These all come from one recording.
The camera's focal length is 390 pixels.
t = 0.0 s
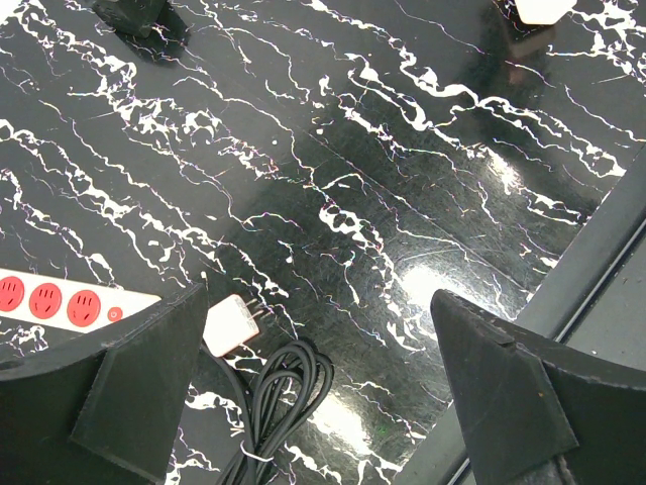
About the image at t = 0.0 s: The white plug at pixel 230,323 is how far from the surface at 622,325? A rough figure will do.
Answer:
34 centimeters or so.
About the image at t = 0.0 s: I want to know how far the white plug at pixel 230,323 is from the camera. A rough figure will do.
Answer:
I'd say 36 centimeters.
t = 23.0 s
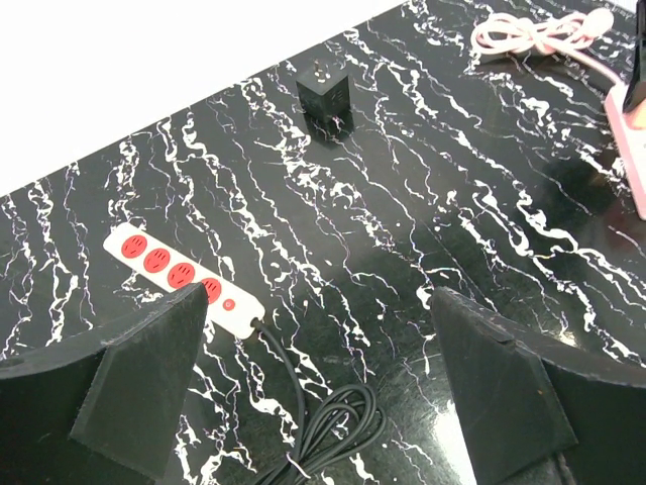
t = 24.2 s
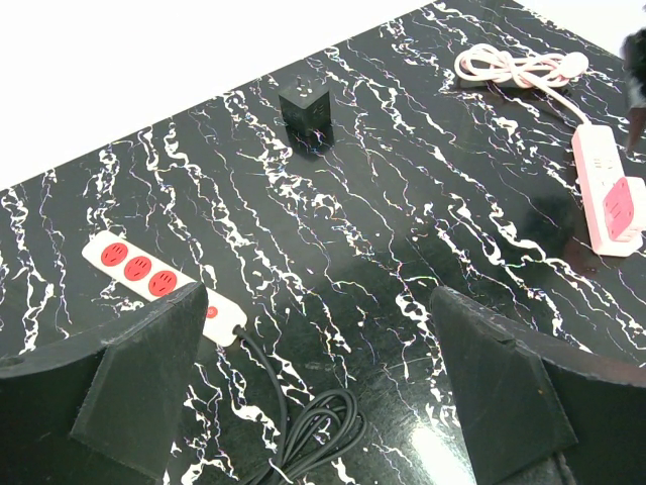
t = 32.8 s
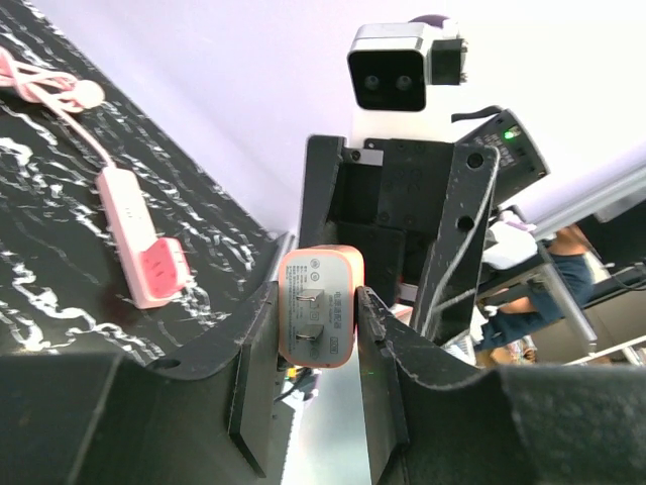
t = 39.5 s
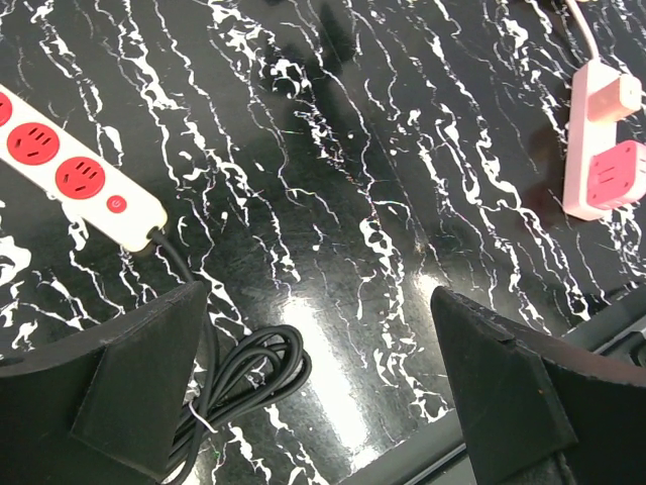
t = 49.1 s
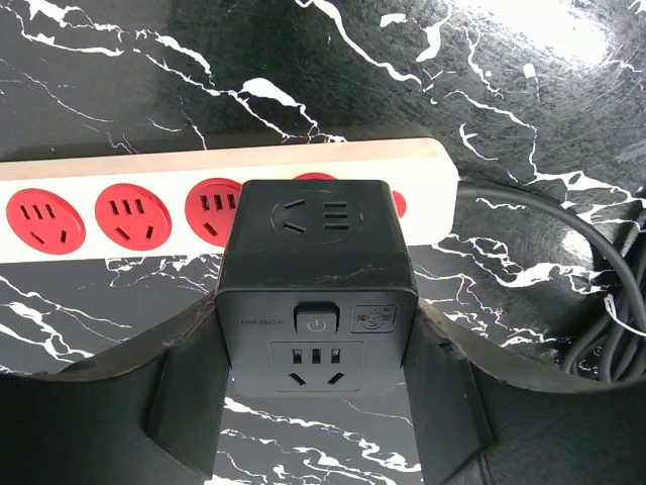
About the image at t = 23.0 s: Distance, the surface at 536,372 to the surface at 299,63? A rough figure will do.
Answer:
About 72 centimeters, straight-line.
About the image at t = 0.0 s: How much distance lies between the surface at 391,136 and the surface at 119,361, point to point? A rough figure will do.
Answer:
Around 35 centimeters, point to point.
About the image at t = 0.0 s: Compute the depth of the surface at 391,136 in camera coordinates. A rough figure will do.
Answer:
It's roughly 39 centimeters from the lens.
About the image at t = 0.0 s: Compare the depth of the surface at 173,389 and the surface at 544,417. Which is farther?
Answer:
The surface at 173,389 sits farther back.
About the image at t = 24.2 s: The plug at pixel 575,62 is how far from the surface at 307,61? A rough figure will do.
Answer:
It's about 45 centimeters.
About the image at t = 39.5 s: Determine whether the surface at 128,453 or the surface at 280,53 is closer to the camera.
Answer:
The surface at 128,453, it seems.
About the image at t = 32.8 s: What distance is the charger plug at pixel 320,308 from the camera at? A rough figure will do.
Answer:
About 14 centimeters.
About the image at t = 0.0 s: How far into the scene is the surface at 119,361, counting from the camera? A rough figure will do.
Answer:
Roughly 9 centimeters from the viewpoint.
